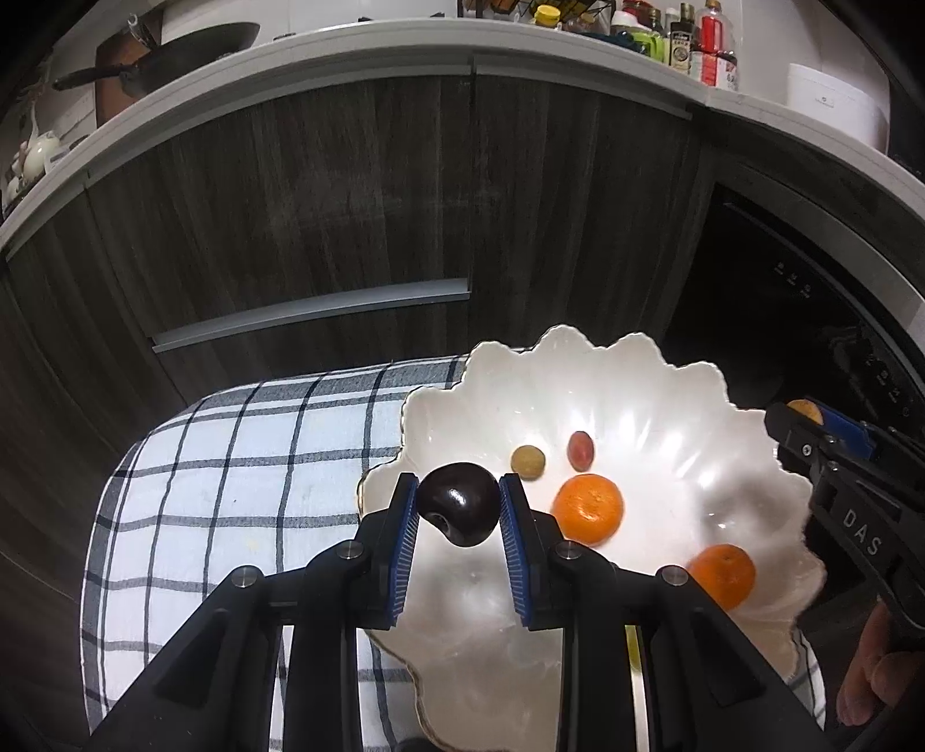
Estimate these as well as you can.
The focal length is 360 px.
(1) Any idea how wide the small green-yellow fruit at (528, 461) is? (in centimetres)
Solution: ~2.4cm
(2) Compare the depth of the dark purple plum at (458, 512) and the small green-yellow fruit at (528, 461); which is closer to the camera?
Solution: the dark purple plum
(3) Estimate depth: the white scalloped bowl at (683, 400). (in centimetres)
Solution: ~23.3cm
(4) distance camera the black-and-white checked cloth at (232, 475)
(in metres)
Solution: ~0.238m
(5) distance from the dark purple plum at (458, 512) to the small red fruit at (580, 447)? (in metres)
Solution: ~0.155m
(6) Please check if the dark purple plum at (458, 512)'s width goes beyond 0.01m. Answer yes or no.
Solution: yes
